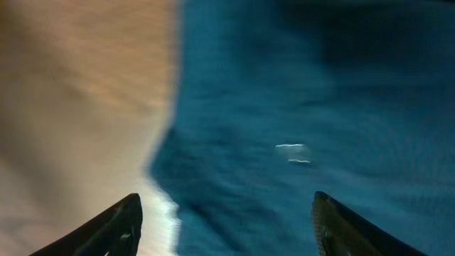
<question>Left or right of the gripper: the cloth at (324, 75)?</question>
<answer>To line up with the cloth at (324, 75), the gripper must shift right.</answer>
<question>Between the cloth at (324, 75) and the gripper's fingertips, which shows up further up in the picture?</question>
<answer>The cloth at (324, 75) is further up in the picture.</answer>
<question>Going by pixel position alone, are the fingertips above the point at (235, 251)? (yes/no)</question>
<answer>Yes.</answer>
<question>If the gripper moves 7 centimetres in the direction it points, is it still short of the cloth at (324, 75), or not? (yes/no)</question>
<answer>Yes.</answer>
